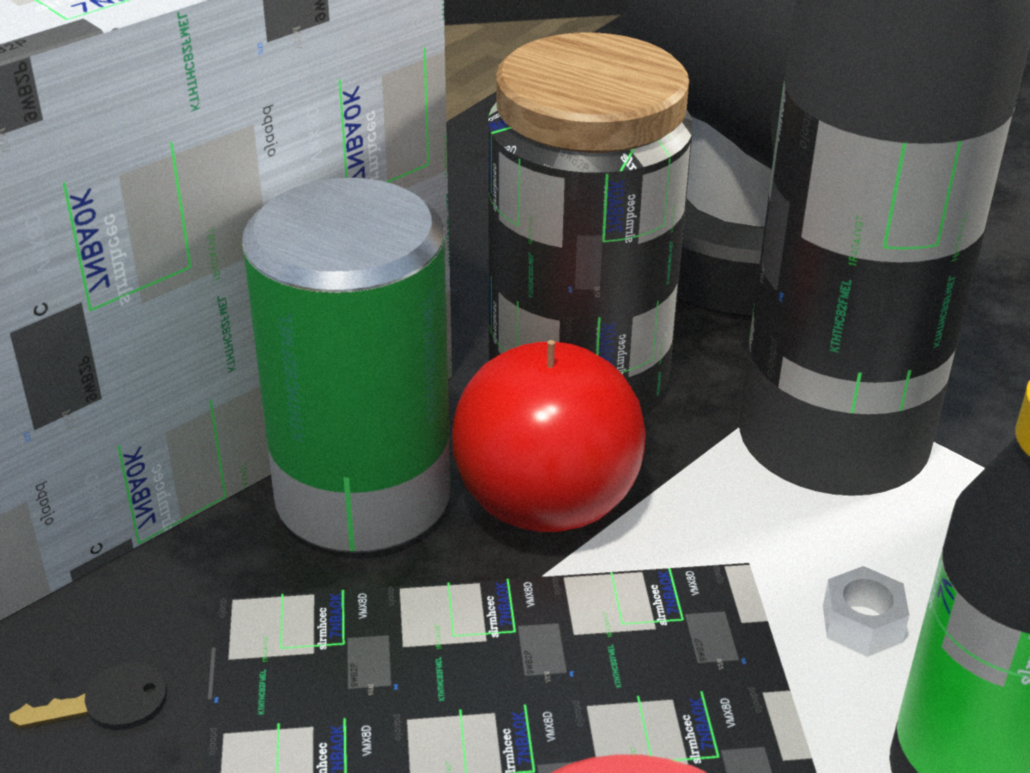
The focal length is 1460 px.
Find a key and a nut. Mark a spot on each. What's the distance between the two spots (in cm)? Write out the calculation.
Key: at (106, 700), depth ~ 47.3 cm
Nut: at (871, 597), depth ~ 50.6 cm
Offset in the image plane ~ 25.7 cm
Depth offset = 50.6 - 47.3 = 3.3 cm
Straight-line distance = sqrt(offset in the image plane**2 + depth offset**2) = sqrt(25.7**2 + 3.3**2) = 25.9 cm
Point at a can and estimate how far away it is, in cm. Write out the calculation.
Position in the image: (352, 360)
Opposite edges: (336, 179), (382, 549)
Size in the image = sqrt((382 - 336)**2 + (549 - 179)**2) = 373 px
True size ~ 13.2 cm
Distance from the camera = focal length * true size / size in the image = 1460 * 13.2 / 373 = 51.7 cm
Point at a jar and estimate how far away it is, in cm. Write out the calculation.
Position in the image: (589, 201)
Opposite edges: (488, 208), (683, 226)
Size in the image = sqrt((683 - 488)**2 + (226 - 208)**2) = 196 px
True size ~ 7.3 cm
Distance from the camera = focal length * true size / size in the image = 1460 * 7.3 / 196 = 54.4 cm
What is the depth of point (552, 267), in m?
0.540
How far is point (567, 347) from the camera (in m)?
0.524
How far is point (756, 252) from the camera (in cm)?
62.8
